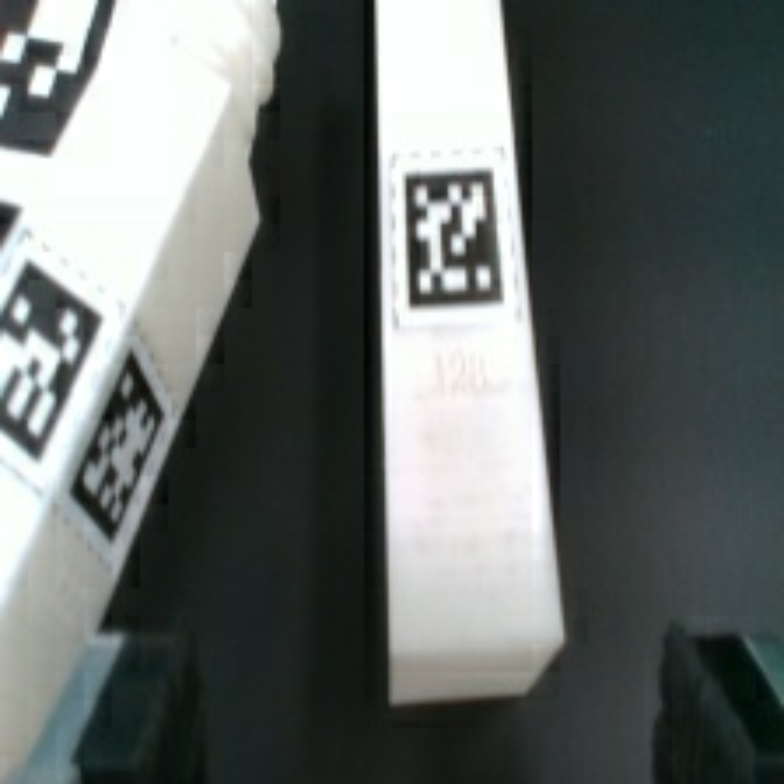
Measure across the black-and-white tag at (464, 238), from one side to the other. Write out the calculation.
Actual span: about 2.5 cm
Opposite edges: (393, 238), (512, 238)
Span in pixels = 512 - 393 = 119 px
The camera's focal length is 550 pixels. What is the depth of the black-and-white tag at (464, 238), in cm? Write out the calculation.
Depth = focal length * actual span / span in pixels = 550 * 2.5 / 119 = 11.6 cm
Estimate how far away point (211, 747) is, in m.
0.12
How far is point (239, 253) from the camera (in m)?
0.15
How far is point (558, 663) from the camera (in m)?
0.12
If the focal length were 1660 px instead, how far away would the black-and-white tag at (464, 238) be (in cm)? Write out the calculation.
Depth = focal length * actual span / span in pixels = 1660 * 2.5 / 119 = 34.9 cm
